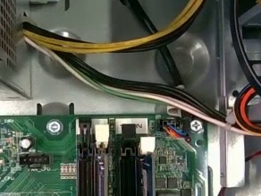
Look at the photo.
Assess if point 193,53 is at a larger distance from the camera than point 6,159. yes
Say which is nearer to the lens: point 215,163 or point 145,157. point 145,157
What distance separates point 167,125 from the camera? 183 millimetres
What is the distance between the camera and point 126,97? 182 millimetres
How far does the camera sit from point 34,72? 188 millimetres
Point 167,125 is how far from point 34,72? 76 millimetres
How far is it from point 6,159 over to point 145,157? 70 millimetres
